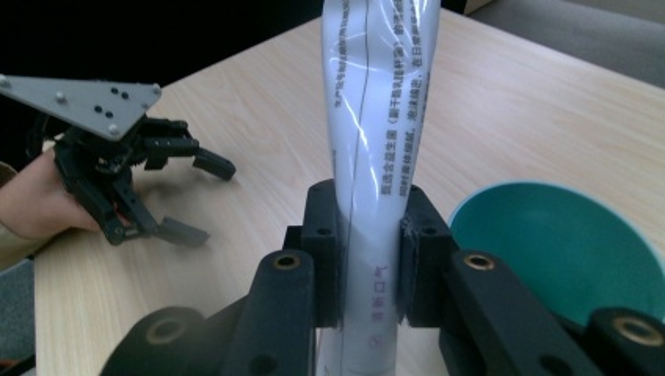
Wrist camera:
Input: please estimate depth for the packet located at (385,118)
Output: 8.0 cm.
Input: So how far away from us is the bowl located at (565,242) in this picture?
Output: 18.4 cm.
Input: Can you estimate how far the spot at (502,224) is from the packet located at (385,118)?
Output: 15.0 cm.
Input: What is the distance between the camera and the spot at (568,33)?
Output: 159.1 cm.
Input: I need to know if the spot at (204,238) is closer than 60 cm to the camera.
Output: Yep.
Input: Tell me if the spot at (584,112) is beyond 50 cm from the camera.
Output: Nope.
